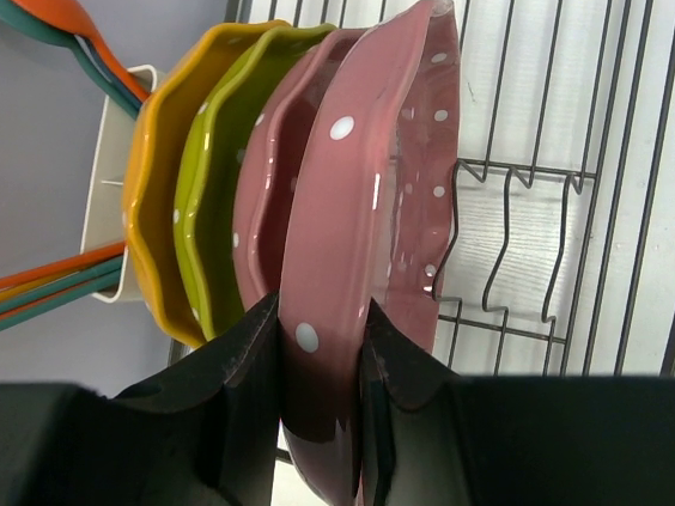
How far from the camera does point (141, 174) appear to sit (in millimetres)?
195

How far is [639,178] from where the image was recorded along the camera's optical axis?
308 mm

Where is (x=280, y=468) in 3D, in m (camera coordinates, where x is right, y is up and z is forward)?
(-0.045, -0.172, 0.373)

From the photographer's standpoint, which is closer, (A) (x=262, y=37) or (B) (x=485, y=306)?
(A) (x=262, y=37)

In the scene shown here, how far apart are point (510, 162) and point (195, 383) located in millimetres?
304

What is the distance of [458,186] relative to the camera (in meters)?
0.338

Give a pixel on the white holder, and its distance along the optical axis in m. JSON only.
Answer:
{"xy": [110, 193], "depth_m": 0.272}

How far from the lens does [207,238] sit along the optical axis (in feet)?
0.632

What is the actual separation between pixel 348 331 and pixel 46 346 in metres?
0.273

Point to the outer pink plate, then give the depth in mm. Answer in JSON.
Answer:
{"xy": [356, 217], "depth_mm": 97}

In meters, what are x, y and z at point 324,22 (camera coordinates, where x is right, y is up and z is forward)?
(-0.010, 0.185, 0.371)

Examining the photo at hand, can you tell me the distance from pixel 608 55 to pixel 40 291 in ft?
1.258

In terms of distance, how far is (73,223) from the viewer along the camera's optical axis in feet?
0.972

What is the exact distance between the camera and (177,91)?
0.658 ft

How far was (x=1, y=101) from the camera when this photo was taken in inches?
9.44

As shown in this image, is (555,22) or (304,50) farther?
(555,22)

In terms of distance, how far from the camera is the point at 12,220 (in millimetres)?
257

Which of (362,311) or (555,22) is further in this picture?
(555,22)

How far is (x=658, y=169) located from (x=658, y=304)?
89 mm
